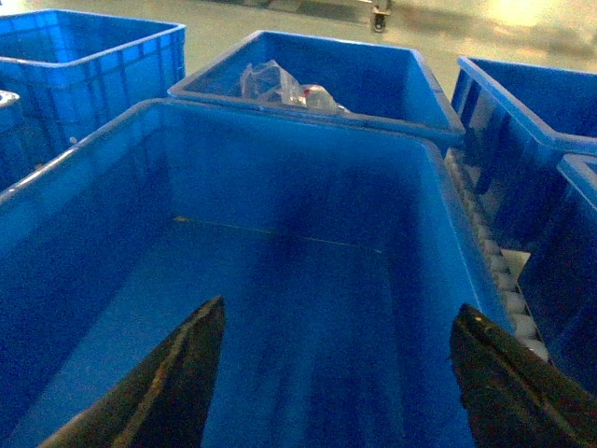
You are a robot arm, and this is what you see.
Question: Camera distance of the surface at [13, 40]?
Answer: 76.1 centimetres

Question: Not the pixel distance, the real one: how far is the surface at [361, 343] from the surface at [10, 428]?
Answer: 29.5 centimetres

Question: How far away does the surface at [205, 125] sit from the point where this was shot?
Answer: 42.6 centimetres

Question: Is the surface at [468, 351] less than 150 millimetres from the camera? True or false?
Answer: true

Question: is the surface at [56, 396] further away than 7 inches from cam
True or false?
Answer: true

